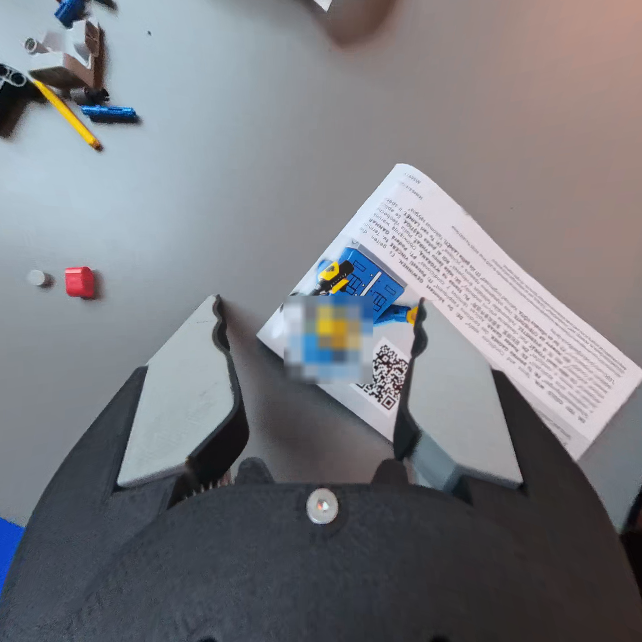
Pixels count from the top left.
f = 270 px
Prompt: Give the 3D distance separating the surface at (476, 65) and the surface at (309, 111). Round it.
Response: ~10 centimeters

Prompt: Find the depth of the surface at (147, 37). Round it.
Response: The camera is 14 centimeters from the surface at (147, 37).

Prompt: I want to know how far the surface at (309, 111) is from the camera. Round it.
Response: It's 15 centimeters away.

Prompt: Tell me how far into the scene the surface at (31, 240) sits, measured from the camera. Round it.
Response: Roughly 14 centimeters.

